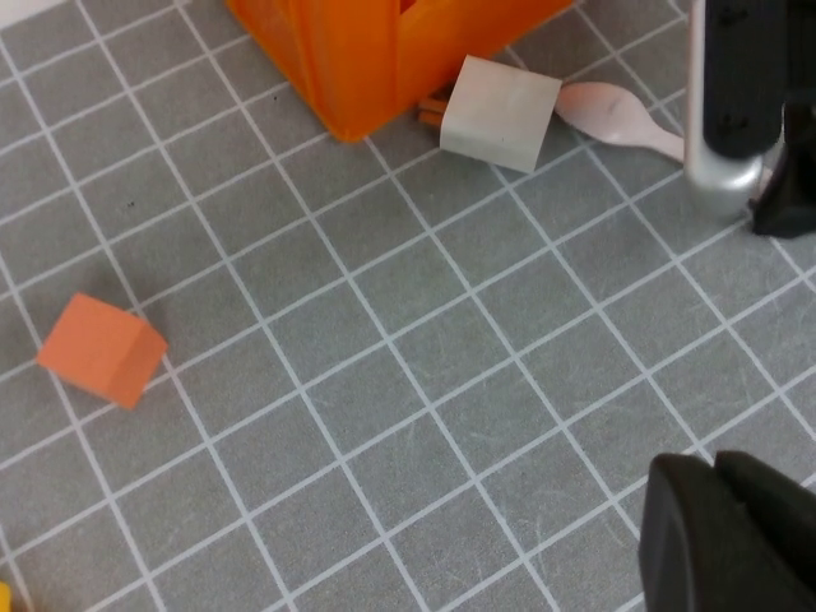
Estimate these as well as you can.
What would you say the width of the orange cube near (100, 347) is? Around 4.8 centimetres.
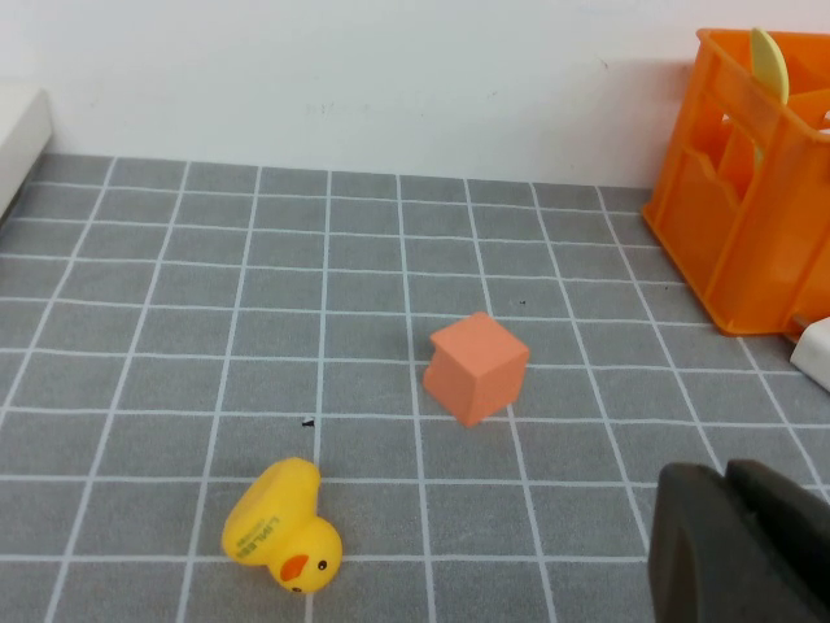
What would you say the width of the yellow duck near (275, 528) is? Around 4.5 centimetres.
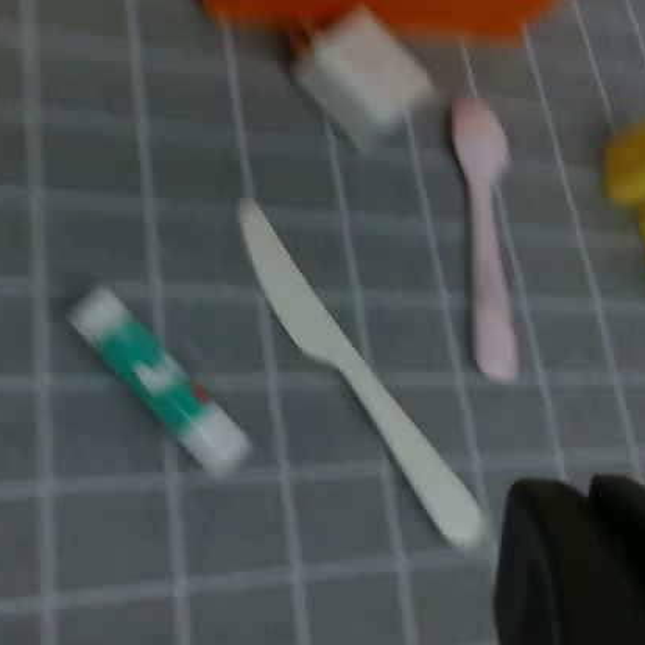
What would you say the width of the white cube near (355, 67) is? Around 5.6 centimetres.
